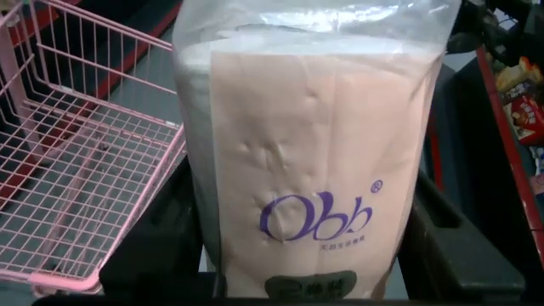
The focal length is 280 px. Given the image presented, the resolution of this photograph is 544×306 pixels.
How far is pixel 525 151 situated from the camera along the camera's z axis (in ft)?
3.252

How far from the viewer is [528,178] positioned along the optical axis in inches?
36.64

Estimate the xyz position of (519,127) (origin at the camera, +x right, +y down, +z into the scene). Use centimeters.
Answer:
(92.9, -11.0, 101.5)

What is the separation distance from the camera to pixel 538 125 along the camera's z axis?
96.3cm

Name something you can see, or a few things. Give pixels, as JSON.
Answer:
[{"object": "tissue pack", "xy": [314, 161]}]

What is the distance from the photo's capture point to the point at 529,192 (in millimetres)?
906

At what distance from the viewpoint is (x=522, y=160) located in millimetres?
972

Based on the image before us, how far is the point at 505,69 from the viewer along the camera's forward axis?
3.735ft

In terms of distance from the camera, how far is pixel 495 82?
45.59 inches

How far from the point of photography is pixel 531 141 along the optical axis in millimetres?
981
